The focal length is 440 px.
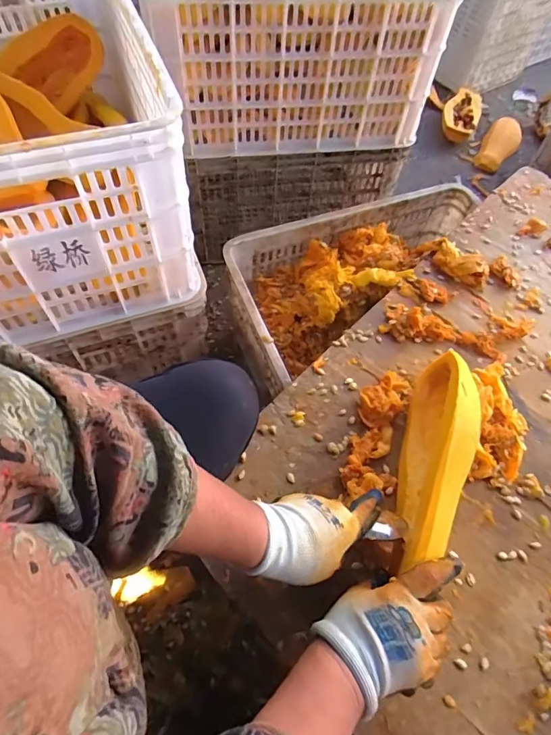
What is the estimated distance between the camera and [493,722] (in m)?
0.440

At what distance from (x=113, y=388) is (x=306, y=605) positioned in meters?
0.316

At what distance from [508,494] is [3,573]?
1.771 ft

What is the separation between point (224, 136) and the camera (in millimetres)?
830

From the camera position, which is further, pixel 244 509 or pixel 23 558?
pixel 244 509

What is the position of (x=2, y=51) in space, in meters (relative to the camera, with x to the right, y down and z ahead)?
(-0.448, -0.517, 0.727)

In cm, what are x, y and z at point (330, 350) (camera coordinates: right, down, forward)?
(8.0, -2.4, 64.4)

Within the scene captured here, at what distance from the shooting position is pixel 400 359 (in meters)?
0.642

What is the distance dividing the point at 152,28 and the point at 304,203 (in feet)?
1.443

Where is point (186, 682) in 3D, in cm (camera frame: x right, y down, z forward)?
(-14.2, 50.0, 70.3)

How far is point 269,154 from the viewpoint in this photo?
875 mm

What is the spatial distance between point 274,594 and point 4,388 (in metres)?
0.369

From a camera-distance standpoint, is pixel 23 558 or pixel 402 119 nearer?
pixel 23 558

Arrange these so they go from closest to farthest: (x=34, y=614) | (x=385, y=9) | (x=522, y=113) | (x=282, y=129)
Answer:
(x=34, y=614) → (x=385, y=9) → (x=282, y=129) → (x=522, y=113)

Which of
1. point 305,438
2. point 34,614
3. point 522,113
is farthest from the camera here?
point 522,113

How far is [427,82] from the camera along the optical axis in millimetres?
799

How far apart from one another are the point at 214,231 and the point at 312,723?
3.047 feet

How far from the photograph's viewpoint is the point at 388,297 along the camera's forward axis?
0.701m

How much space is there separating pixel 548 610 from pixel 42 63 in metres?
1.074

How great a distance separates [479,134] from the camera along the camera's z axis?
144.4cm

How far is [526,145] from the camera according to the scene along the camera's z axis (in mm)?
1472

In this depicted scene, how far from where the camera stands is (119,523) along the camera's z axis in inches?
12.17

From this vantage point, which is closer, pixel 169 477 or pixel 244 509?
pixel 169 477
